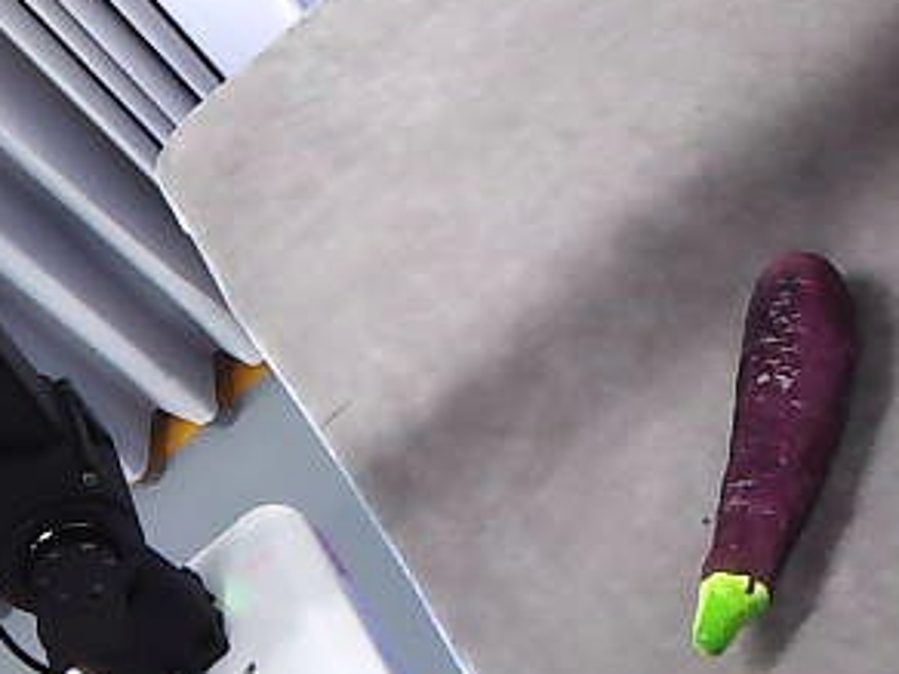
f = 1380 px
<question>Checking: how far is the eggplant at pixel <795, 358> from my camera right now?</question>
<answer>53.3 cm</answer>
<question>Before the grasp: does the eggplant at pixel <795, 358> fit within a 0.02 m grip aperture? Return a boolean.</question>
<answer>False</answer>
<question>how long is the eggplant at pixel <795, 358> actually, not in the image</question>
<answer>14.7 cm</answer>
